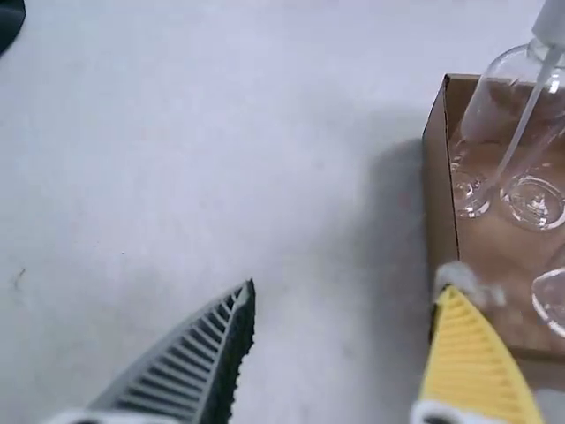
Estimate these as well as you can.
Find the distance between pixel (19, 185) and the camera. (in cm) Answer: 25.7 cm.
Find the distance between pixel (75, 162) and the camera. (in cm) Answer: 26.4 cm.
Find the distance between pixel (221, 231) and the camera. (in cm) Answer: 23.4 cm.
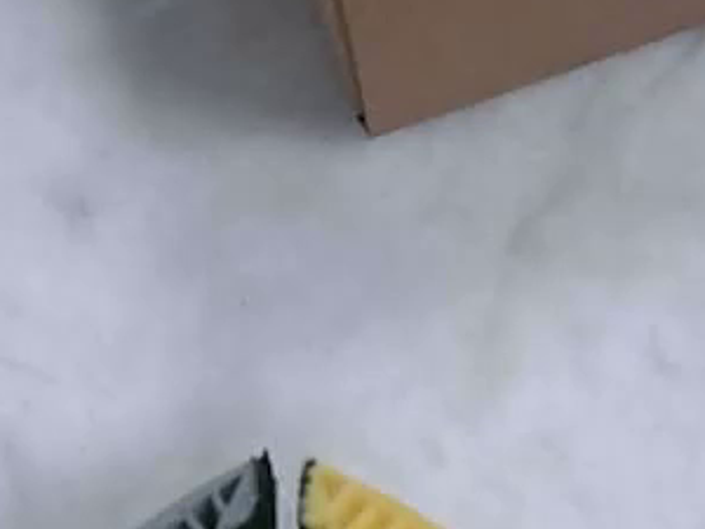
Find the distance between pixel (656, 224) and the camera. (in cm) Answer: 14.7 cm.
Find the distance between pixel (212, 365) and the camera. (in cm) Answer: 14.6 cm.
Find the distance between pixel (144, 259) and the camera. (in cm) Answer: 14.9 cm.
